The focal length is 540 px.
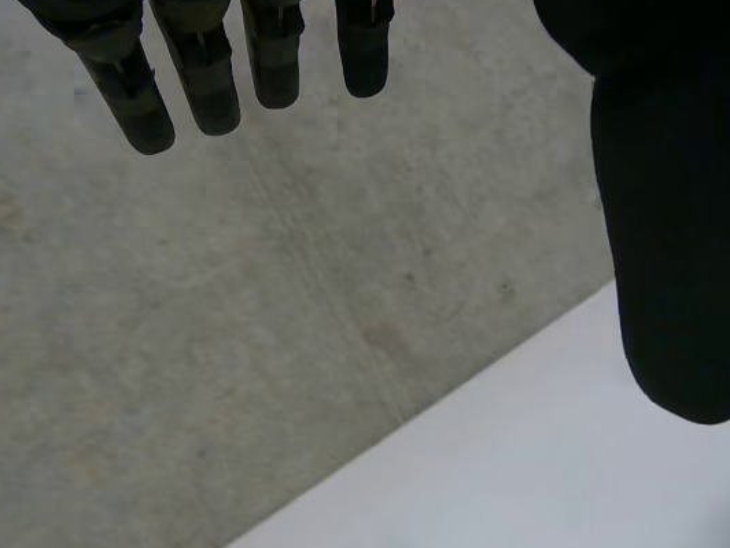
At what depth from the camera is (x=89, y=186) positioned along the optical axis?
22.18 inches

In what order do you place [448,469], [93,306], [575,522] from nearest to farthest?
[575,522] < [448,469] < [93,306]

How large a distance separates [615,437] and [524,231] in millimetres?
374

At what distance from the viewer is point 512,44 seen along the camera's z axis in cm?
74.5

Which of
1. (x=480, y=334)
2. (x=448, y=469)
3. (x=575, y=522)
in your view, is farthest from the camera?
(x=480, y=334)

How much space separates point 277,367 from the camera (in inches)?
23.86

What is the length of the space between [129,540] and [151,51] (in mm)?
515

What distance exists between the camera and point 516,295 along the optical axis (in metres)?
0.711

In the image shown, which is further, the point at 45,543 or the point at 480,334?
the point at 480,334

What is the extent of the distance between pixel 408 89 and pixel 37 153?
1.382 feet

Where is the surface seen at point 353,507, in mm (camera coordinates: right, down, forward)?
(-11, 222, 502)

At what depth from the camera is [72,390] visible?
0.541m

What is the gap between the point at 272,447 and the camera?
0.596m

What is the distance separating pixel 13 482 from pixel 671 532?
563mm

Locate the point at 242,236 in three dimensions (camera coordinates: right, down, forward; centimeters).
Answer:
(-13.6, -4.1, 60.8)

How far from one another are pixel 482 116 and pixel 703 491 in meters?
0.537

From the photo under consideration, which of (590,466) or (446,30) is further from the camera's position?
(446,30)

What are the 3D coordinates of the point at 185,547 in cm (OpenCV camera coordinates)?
(-18.9, 28.8, 55.8)

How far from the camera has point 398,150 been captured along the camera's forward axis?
67.6cm

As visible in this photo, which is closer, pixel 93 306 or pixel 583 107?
pixel 93 306

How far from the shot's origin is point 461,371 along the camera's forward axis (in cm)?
67.6

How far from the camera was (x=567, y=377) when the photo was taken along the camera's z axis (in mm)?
538

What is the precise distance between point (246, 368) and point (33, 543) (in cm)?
25.8
